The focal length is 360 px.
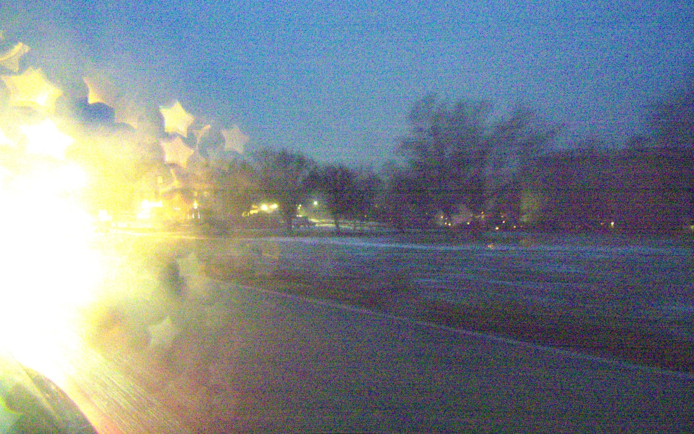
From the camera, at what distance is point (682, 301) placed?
5.74 meters

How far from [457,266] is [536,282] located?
9.28ft

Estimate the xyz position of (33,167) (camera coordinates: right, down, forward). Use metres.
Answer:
(-55.68, -8.36, 65.05)

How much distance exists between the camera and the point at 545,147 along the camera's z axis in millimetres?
21175

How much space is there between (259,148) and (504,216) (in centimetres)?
5051

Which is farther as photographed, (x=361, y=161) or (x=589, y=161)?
(x=589, y=161)

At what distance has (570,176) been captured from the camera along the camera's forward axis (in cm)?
6243

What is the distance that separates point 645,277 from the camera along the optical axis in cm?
776

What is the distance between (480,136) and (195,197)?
29801 mm

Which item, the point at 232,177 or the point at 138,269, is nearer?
the point at 138,269

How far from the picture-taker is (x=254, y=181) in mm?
40239

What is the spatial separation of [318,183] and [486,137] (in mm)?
18990

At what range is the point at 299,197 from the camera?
32813 millimetres

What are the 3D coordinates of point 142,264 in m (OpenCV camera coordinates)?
(-6.96, 1.66, 12.59)

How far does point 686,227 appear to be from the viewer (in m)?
54.6

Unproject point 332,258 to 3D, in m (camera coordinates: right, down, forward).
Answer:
(-0.31, 1.42, 12.39)

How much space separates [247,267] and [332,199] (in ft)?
119

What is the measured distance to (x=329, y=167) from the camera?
4378 cm

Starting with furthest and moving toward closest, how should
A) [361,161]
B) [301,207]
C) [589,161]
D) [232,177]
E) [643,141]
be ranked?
[643,141] > [589,161] > [232,177] > [301,207] > [361,161]

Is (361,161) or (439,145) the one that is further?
(361,161)

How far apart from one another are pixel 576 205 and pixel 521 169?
159 ft

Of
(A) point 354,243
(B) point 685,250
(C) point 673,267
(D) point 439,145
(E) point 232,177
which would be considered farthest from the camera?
(E) point 232,177

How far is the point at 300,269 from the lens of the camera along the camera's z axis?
10169 millimetres
